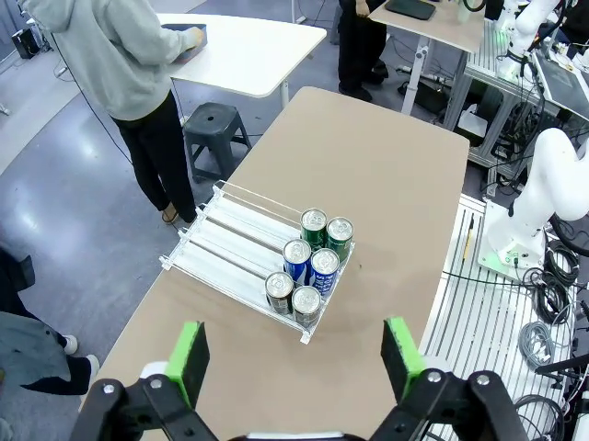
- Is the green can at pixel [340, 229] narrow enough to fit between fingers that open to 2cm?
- No.
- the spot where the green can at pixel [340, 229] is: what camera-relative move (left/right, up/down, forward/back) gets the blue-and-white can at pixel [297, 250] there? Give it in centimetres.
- Right by 8.2cm, up by 3.8cm and forward by 2.1cm.
